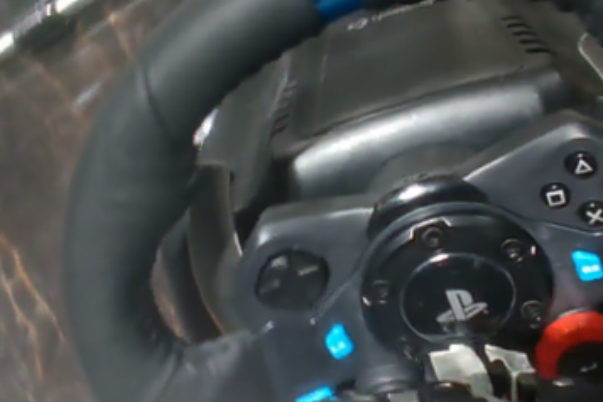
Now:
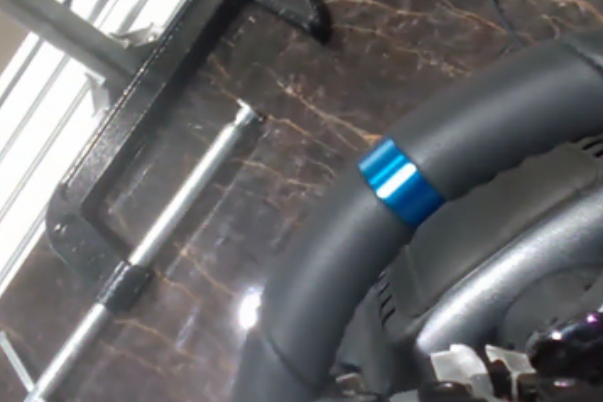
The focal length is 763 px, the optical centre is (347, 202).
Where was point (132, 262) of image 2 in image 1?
[57, 7]
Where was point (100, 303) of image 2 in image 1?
[11, 34]
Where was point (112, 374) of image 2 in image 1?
[0, 108]
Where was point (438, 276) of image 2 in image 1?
[339, 109]
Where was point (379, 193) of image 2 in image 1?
out of view
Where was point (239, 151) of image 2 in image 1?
out of view
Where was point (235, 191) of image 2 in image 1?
out of view
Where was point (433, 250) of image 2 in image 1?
[345, 87]
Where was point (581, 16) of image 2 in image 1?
out of view
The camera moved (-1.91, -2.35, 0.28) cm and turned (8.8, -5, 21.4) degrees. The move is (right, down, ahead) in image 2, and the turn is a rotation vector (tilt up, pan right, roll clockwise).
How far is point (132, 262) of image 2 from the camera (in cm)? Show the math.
Match in image 1: (57, 7)
Lens distortion: small
With the camera's turn undone = (57, 7) rotated by (-8.8, 5, -21.4) degrees = (106, 230)
Shift in y = 230 - 262 = -32 px
Pixels from centre = 230 - 202 = 28 px
Depth = (focal length * move down - pixels from centre * move ahead) / shift = (763 * (-2.35) - 28 * 0.28) / (-32) = (-1793.05 - 7.84) / (-32) = -1800.89 / (-32) = 56.3 cm
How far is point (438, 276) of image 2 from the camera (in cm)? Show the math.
Match in image 1: (339, 109)
Lens distortion: small
With the camera's turn undone = (339, 109) rotated by (-8.8, 5, -21.4) degrees = (392, 221)
Shift in y = 221 - 276 = -55 px
Pixels from centre = 221 - 202 = 19 px
Depth = (focal length * move down - pixels from centre * move ahead) / shift = (763 * (-2.35) - 19 * 0.28) / (-55) = (-1793.05 - 5.32) / (-55) = -1798.37 / (-55) = 32.7 cm
